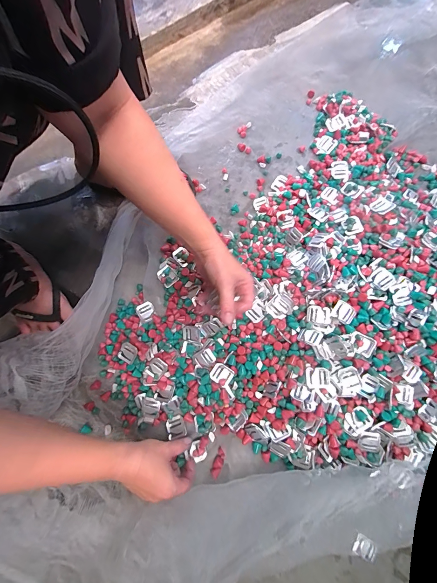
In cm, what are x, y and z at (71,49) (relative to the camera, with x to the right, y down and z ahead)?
(-10.1, -16.5, 18.1)

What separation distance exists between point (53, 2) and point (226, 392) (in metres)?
0.44

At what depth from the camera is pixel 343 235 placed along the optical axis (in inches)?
18.70

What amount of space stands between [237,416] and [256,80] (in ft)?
2.20

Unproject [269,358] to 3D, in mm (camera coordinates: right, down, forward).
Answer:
(86, 112, 440)

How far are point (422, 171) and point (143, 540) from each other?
0.77 meters

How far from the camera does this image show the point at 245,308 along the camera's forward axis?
39.4 centimetres

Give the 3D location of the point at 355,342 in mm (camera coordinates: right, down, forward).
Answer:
(219, 81, 424)

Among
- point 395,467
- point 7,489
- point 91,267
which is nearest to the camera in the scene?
point 7,489

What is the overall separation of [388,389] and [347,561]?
26.1cm

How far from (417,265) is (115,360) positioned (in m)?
0.53

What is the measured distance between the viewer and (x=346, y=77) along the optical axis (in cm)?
57.6

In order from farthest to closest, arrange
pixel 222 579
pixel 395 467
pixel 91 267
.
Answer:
pixel 91 267 > pixel 395 467 > pixel 222 579

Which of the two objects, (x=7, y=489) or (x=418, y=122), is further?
(x=418, y=122)

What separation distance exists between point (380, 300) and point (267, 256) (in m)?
0.20

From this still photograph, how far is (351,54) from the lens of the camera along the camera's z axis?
578 mm

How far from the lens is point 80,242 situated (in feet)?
1.72

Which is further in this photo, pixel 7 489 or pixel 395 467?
pixel 395 467

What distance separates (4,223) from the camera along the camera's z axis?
0.52 metres

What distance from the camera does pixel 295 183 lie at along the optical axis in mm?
523

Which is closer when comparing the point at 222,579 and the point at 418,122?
the point at 222,579

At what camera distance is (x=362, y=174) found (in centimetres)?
51.1

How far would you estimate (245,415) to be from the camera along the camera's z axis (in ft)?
1.37
